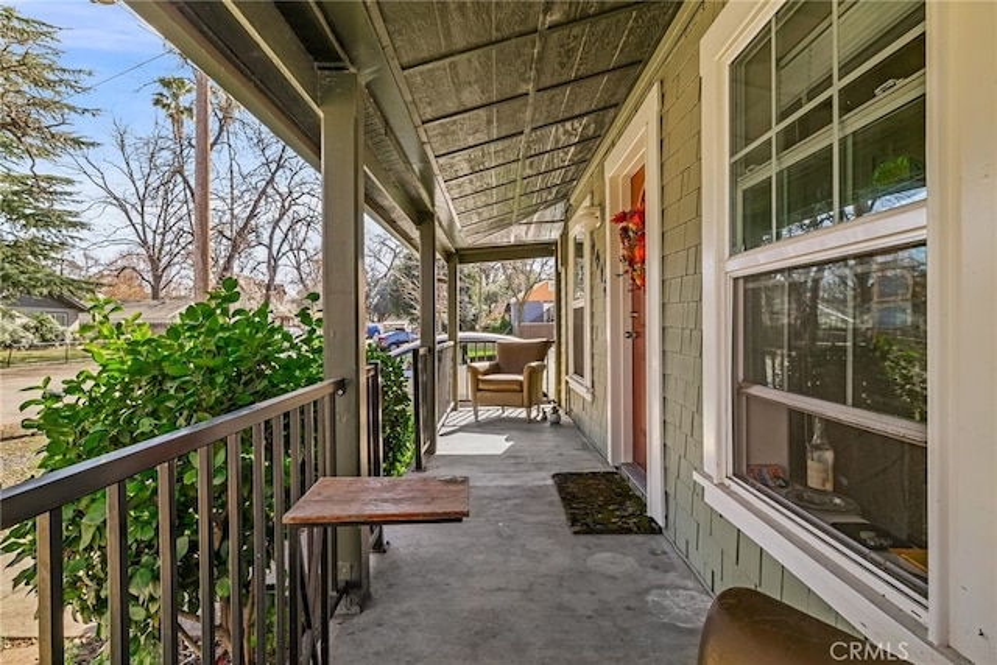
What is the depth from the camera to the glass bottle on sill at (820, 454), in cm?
150.4
